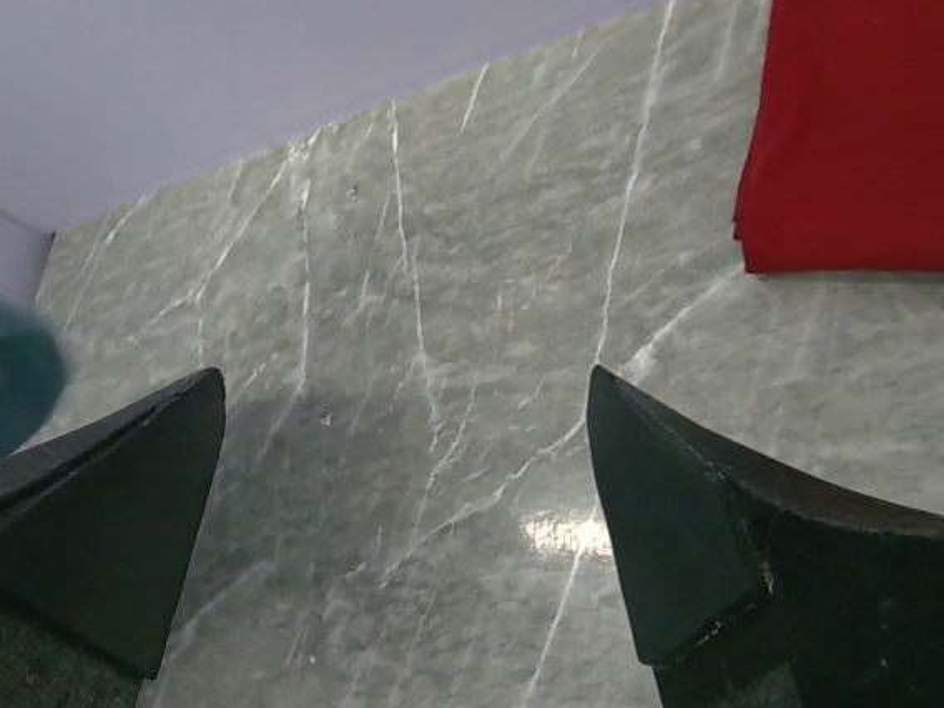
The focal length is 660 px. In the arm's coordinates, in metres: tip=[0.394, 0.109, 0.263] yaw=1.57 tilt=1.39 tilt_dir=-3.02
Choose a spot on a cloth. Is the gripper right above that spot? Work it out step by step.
Cloth: at (841, 180)
Going straight down, the gripper lands at: (676, 529)
Gap right in the picture ≈ 0.116 m
Gap up in the picture ≈ 0.158 m
Picture right, in the arm's axes = (cos(yaw), sin(yaw)) = (cos(1.57), sin(1.57)) = (0.001, 1.000)
Picture up, in the arm's axes = (-sin(yaw), cos(yaw)) = (-1.000, 0.001)
Move = gap right · picture right + gap up · picture up = 0.116 · (0.001, 1.000) + 0.158 · (-1.000, 0.001) = (-0.158, 0.116) m
New position = tip + move = (0.394, 0.109) + (-0.158, 0.116) = (0.236, 0.225) m
Distance to move = √((-0.158)² + 0.116²) = 0.196 m
Lined up (within 0.02 m)? 0.196 ≥ 0.02, so no
